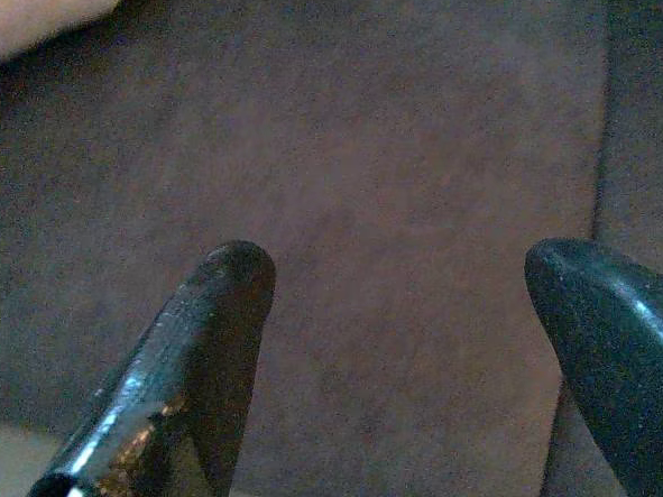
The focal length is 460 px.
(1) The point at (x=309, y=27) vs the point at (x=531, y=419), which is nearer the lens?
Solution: the point at (x=531, y=419)
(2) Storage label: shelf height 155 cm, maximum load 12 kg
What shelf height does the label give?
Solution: The label gives a shelf height of 155 cm.
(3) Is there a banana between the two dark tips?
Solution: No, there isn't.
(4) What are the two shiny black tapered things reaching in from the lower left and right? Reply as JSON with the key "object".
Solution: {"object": "gripper fingers"}
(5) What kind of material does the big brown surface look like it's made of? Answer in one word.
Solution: Fabric
